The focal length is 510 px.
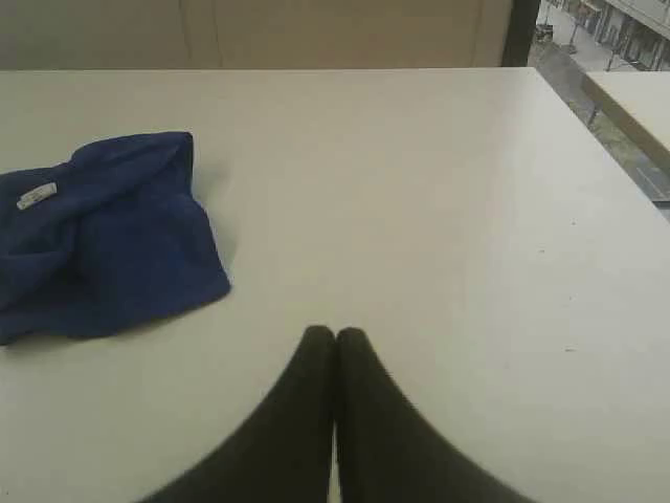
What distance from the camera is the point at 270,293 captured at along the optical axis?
0.35m

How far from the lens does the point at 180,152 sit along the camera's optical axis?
1.398 ft

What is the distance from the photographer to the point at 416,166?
0.49 meters

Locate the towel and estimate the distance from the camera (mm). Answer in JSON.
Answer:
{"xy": [98, 236], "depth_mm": 355}

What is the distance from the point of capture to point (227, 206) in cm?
44.2

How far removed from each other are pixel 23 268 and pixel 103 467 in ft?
0.46

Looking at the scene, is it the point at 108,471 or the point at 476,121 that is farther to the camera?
the point at 476,121

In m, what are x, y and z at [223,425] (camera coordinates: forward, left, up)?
(0.273, 0.058, -0.104)

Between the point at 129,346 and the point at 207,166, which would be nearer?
the point at 129,346

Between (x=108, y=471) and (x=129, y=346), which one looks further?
(x=129, y=346)

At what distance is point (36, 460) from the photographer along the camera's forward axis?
0.26 m

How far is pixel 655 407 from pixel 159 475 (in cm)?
25.7

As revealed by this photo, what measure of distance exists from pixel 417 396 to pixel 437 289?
8.8 cm

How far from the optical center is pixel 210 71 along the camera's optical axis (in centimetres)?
69.6

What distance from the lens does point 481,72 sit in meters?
0.68

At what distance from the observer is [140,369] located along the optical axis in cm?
30.5

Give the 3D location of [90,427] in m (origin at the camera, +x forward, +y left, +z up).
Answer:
(0.276, 0.129, -0.105)

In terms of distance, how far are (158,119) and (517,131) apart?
1.275 feet
